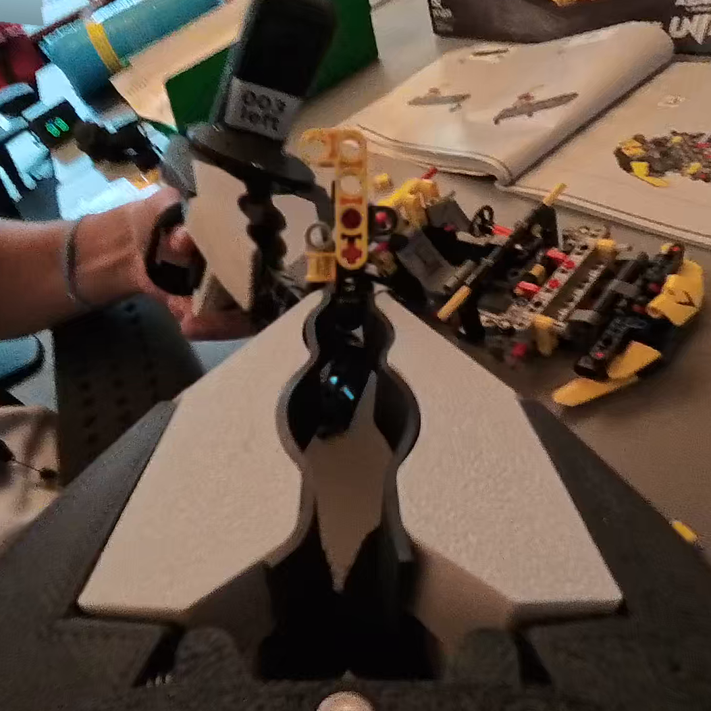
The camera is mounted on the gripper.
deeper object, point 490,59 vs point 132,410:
Point 490,59.
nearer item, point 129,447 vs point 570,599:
Point 570,599.
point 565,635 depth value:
6.1 cm.
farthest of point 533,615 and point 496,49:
Point 496,49.
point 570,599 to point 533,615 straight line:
0.5 cm.
